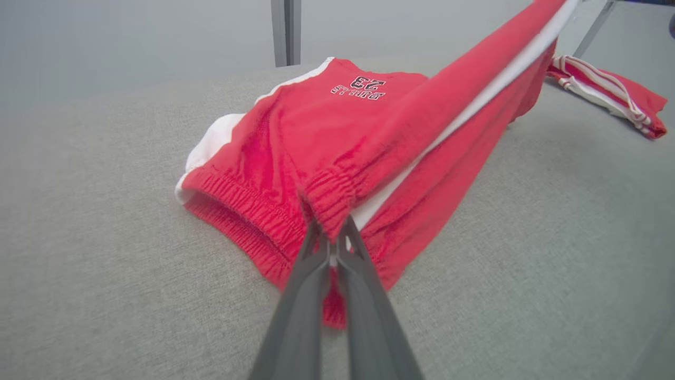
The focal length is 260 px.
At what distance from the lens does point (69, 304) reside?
13.0 cm

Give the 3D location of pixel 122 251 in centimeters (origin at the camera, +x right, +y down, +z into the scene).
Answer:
(-12.6, 3.9, 15.1)

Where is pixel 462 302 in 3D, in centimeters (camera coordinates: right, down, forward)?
(7.8, 7.1, 15.7)

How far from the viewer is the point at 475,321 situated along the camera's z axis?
0.498 ft

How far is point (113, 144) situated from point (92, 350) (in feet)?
0.557

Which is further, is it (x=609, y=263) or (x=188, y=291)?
(x=609, y=263)

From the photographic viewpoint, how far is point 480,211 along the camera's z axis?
203 mm

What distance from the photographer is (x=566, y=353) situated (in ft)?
0.486

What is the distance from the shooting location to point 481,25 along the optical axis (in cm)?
75.7

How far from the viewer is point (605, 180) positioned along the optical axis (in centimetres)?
25.8

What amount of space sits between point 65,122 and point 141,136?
0.092m

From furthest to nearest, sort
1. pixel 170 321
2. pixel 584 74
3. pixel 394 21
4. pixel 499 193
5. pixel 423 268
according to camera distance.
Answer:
pixel 394 21 > pixel 584 74 > pixel 499 193 > pixel 423 268 > pixel 170 321

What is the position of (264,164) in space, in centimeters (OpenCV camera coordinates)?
(-5.3, -1.5, 19.5)

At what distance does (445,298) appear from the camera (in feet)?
0.515

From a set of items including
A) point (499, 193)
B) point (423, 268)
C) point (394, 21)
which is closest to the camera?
point (423, 268)

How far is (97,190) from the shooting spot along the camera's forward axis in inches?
7.13

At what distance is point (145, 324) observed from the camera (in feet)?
0.421

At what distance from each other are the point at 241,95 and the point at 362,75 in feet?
0.483

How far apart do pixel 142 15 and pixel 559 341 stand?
0.693 metres

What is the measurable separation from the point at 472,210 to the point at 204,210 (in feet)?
0.641

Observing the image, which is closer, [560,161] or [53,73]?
[560,161]

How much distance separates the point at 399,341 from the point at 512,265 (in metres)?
0.165
